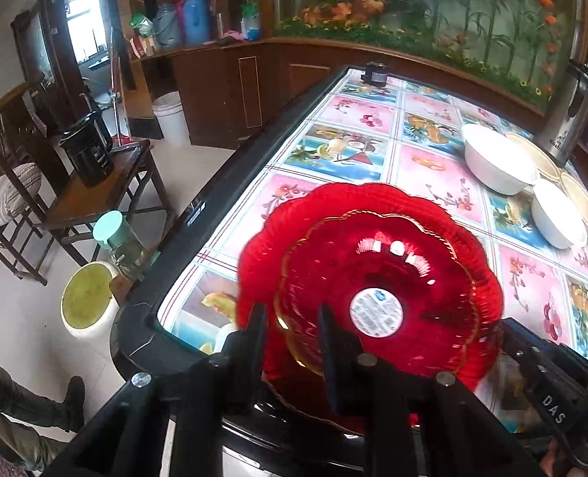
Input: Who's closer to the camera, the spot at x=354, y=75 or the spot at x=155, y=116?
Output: The spot at x=354, y=75
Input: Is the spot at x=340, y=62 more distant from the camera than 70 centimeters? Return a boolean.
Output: True
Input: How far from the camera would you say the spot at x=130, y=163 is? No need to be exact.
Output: About 81 centimeters
